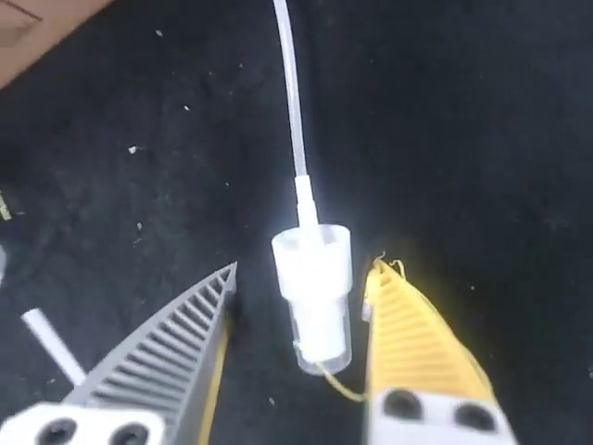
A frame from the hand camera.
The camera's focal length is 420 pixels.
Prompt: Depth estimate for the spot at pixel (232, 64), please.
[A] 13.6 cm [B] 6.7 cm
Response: A

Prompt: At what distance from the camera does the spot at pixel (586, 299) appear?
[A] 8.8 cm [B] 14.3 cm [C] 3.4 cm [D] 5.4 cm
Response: B

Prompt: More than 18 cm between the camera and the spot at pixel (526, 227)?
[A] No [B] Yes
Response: A

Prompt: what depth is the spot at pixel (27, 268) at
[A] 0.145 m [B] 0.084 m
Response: A

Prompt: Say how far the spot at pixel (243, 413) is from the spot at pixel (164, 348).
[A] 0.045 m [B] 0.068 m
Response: B

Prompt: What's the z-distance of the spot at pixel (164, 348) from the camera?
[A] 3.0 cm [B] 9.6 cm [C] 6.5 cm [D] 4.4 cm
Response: B

